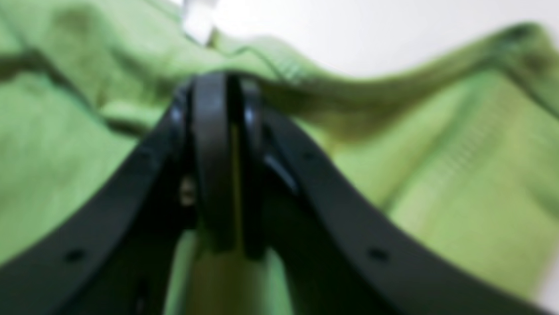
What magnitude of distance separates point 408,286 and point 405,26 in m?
0.11

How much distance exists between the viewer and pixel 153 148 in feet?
0.27

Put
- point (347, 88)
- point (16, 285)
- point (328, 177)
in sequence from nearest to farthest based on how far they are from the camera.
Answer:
1. point (16, 285)
2. point (328, 177)
3. point (347, 88)

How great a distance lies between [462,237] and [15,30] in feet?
0.57

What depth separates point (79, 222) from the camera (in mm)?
60

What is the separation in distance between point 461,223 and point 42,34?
0.521ft

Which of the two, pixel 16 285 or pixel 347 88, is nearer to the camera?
pixel 16 285

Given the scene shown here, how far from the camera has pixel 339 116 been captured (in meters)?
0.13

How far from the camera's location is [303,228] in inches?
2.97

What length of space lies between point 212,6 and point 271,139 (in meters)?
0.07

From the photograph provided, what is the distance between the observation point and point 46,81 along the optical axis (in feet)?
0.42

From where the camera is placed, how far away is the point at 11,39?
126 mm

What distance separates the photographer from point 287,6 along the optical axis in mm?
137

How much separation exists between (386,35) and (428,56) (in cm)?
1.6

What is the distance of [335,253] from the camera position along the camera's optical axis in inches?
2.40

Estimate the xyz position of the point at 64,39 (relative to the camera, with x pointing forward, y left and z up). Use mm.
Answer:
(125, 81, 44)

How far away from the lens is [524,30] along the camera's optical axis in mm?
134

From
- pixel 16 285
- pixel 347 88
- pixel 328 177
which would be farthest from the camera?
pixel 347 88

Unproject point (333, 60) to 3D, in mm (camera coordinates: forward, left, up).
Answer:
(135, -19, 36)

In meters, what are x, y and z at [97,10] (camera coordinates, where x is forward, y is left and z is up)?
(0.126, 0.069, 0.055)

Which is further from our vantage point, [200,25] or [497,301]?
[200,25]

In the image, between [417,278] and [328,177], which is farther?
[328,177]
